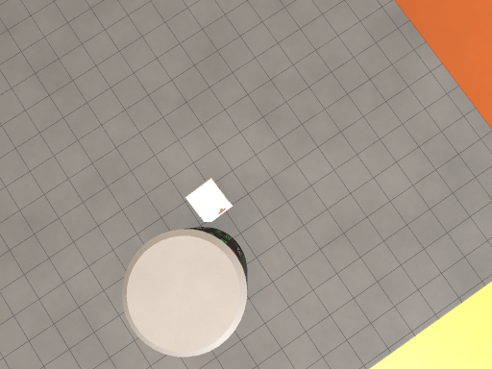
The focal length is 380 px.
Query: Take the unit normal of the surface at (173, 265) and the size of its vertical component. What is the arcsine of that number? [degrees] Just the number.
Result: 90
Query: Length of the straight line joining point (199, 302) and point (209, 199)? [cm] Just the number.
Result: 8
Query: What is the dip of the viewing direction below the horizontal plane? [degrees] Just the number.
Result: 84
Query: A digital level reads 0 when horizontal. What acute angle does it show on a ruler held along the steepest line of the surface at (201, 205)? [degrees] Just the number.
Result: 0
